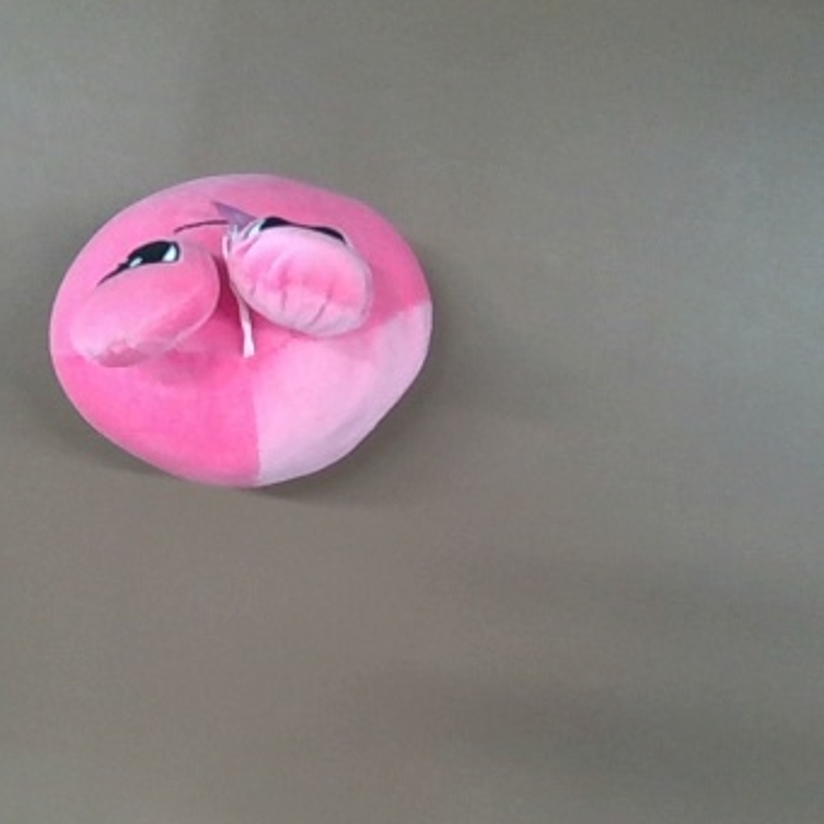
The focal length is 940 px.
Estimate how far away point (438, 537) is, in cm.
56.0
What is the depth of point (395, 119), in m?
0.499
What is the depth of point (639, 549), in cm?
55.8
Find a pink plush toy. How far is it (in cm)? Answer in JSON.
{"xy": [242, 320], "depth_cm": 37.5}
